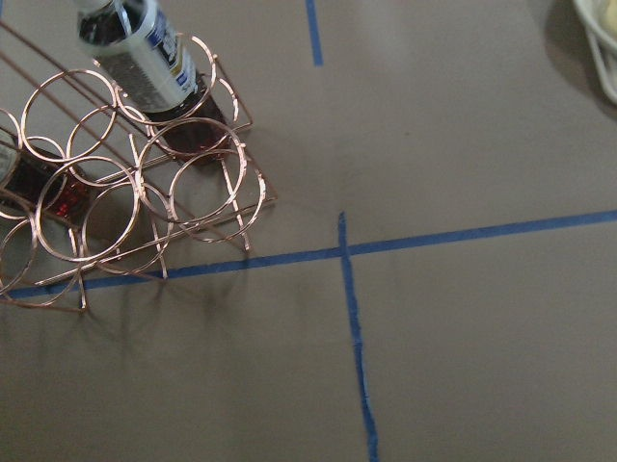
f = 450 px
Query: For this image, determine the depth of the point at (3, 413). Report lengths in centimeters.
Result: 44 centimeters
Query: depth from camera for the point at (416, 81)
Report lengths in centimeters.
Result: 44 centimeters
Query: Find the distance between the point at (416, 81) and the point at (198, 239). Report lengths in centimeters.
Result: 26 centimeters
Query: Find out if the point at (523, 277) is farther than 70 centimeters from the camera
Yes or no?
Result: no
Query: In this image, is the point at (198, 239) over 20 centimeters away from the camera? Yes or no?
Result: yes
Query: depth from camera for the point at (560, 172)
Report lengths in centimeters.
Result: 40 centimeters
